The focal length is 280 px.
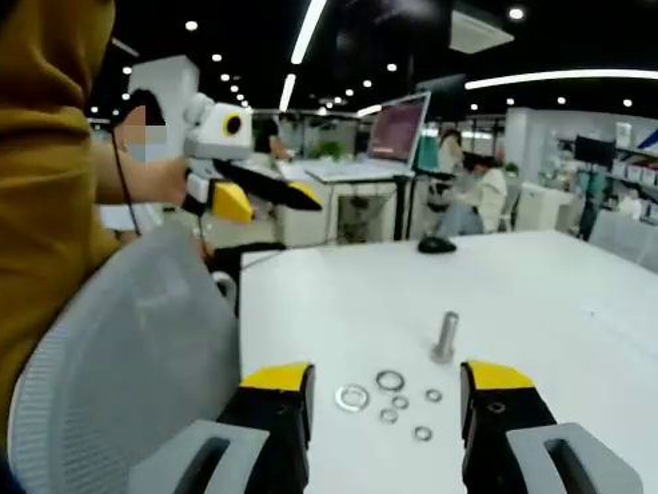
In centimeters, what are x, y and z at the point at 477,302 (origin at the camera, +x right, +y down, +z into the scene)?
(25.5, 10.0, 44.0)

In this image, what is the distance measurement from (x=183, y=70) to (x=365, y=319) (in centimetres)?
417.7

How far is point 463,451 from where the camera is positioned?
7.41 inches

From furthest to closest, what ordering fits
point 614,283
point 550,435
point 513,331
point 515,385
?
point 614,283 > point 513,331 > point 515,385 > point 550,435

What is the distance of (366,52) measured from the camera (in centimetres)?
92.8

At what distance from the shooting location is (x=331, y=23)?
2.754m

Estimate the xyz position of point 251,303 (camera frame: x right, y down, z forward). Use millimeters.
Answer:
(-127, 91, 442)

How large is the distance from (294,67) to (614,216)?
4.778 m

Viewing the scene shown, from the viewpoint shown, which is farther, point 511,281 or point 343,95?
point 343,95

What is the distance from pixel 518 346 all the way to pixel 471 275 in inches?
9.59

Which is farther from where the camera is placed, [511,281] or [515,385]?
[511,281]

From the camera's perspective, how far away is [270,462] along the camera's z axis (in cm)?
5.7

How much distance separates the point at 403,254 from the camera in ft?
2.153

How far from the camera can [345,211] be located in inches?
98.43

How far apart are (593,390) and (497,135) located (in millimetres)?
4999

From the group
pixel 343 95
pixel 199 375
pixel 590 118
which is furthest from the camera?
pixel 343 95

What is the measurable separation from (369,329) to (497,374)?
1.023 ft

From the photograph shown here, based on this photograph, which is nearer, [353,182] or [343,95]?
[353,182]

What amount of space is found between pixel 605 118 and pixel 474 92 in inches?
95.40

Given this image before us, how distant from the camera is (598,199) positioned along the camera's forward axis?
1752 mm

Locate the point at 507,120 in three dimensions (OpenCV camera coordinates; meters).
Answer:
(2.923, -2.144, 3.713)

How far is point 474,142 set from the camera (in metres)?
4.323

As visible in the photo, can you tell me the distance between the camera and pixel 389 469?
185 mm
